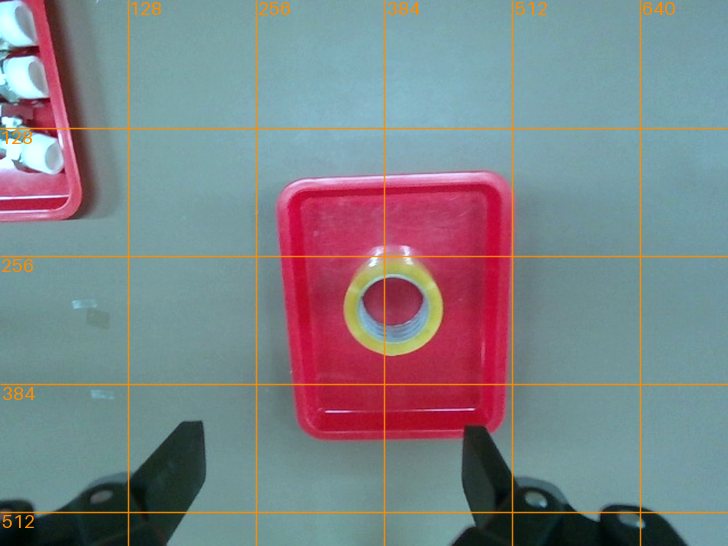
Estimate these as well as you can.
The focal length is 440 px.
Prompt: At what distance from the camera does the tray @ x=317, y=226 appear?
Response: 0.527 meters from the camera.

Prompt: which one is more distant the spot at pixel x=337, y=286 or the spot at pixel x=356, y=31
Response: I think the spot at pixel x=337, y=286.

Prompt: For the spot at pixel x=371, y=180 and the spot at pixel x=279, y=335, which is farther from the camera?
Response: The spot at pixel x=279, y=335 is the farther one.

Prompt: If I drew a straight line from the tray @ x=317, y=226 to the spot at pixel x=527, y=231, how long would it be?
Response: About 0.248 meters, straight-line.

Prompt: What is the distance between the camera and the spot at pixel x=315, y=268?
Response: Approximately 0.541 meters.

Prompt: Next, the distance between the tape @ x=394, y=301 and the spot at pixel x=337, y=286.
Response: Close to 0.073 meters.

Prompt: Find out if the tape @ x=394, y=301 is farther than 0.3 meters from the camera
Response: yes

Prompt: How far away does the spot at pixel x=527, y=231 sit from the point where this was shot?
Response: About 0.518 meters.

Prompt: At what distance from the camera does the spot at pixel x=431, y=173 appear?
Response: Depth: 0.481 meters.

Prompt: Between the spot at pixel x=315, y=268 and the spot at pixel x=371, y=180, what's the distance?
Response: About 0.131 meters, straight-line.

